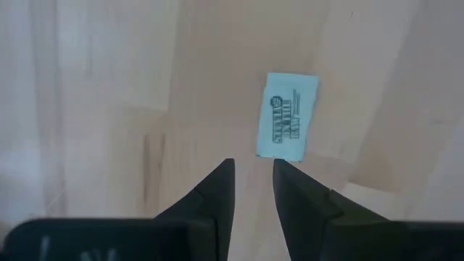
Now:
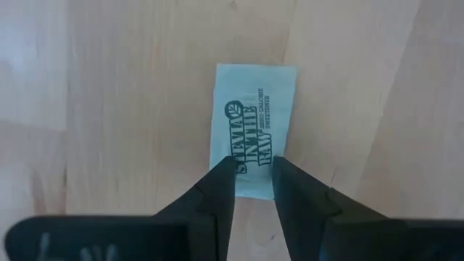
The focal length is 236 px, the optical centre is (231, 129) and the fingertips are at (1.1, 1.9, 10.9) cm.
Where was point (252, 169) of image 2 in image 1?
[285, 140]
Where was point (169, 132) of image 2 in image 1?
[233, 115]
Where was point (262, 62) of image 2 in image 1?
[296, 72]
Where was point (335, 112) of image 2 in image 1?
[342, 106]
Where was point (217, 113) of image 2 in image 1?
[265, 104]
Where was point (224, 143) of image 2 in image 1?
[268, 123]
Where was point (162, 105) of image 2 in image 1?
[230, 98]
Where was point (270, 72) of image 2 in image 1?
[300, 79]
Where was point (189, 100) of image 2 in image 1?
[248, 95]
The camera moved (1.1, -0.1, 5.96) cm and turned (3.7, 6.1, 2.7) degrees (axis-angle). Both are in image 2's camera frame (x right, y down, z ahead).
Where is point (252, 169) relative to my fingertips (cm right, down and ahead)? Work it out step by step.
In image 1: (285, 140)
Lens distortion: small
Corrected for the turn = (285, 140) rotated by (-3.7, -6.1, -2.7) degrees = (260, 153)
Shift in y = 153 - 169 = -16 px
Pixels from centre = 153 - 129 = 24 px
Depth = (focal length * move down - pixels from centre * move ahead) / shift = (236 * (-0.1) - 24 * 5.96) / (-16) = (-23.6 - 143.04) / (-16) = -166.64 / (-16) = 10.4 cm
Right of the camera = (x - centre x) * depth / focal length = (252 - 231) * 10.4 / 236 = 0.9 cm
Down from the camera = (y - centre y) * depth / focal length = (169 - 129) * 10.4 / 236 = 1.8 cm
From the fingertips = (right, down, depth) - fingertips = (0.9, 1.8, 10.4) - (1.1, 1.9, 10.9) = (-0.2, -0.1, -0.5) cm
Between the fingers? yes
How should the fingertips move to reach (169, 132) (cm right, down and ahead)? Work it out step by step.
In image 1: (233, 115)
Lens distortion: small
Corrected for the turn = (233, 115) rotated by (-3.7, -6.1, -2.7) degrees = (208, 131)
Shift in x = 208 - 169 = 39 px
Pixels from centre = 208 - 231 = -23 px
Depth = (focal length * move right - pixels from centre * move ahead) / shift = (236 * 1.1 - (-23) * 5.96) / 39 = (259.6 - (-137.08)) / 39 = 396.68 / 39 = 10.2 cm
Right of the camera = (x - centre x) * depth / focal length = (169 - 231) * 10.2 / 236 = -2.7 cm
Down from the camera = (y - centre y) * depth / focal length = (132 - 129) * 10.2 / 236 = 0.1 cm
From the fingertips = (right, down, depth) - fingertips = (-2.7, 0.1, 10.2) - (1.1, 1.9, 10.9) = (-3.8, -1.8, -0.7) cm
Between the fingers? no
